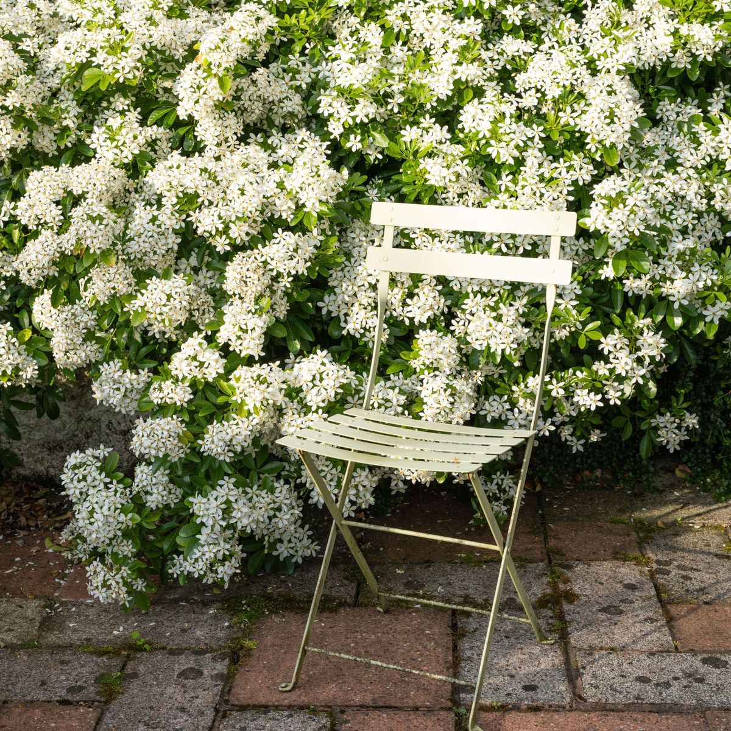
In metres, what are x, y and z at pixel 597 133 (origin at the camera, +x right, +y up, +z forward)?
(0.79, 0.79, 3.29)

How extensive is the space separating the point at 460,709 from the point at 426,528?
1.12 meters

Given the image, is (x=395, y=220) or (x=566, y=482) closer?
(x=395, y=220)

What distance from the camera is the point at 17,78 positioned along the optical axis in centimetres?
363

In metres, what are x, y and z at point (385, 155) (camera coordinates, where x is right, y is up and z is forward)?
(0.08, 0.80, 3.73)

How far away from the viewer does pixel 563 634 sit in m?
2.99

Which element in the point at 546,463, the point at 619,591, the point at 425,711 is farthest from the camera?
the point at 546,463

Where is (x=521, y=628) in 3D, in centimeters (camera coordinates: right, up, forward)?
(49, -82, 305)

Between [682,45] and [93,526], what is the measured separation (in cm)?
261

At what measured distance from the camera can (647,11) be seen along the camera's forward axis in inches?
137

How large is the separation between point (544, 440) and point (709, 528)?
2.49 ft

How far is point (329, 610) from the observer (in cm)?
319

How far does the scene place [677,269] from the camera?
337 centimetres

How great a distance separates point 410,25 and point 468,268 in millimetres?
1168

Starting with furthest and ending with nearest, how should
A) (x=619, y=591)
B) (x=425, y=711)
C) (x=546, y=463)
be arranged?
(x=546, y=463)
(x=619, y=591)
(x=425, y=711)

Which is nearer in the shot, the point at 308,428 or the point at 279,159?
the point at 308,428

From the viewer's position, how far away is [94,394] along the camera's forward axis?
361 cm

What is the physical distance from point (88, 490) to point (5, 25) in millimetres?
1822

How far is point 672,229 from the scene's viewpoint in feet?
11.2

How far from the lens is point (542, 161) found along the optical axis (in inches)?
134

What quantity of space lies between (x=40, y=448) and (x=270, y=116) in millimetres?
1693

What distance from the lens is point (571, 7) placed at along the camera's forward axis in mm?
3670
